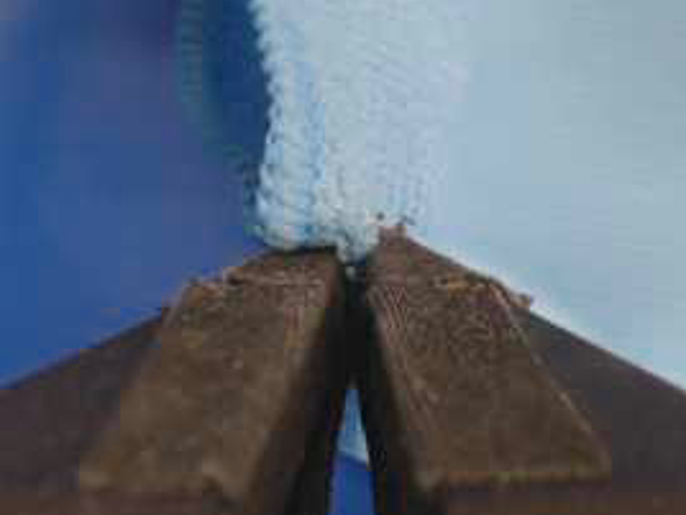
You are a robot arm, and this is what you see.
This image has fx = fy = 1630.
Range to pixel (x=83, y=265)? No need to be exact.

0.26 m

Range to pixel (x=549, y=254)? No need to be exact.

0.24 m

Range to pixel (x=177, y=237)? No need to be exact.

0.26 m

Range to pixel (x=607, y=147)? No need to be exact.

0.25 m

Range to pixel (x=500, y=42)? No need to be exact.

0.25 m

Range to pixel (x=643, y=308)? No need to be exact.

0.24 m

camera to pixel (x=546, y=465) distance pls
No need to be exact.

0.10 m

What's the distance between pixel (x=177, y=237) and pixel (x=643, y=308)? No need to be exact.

0.07 m

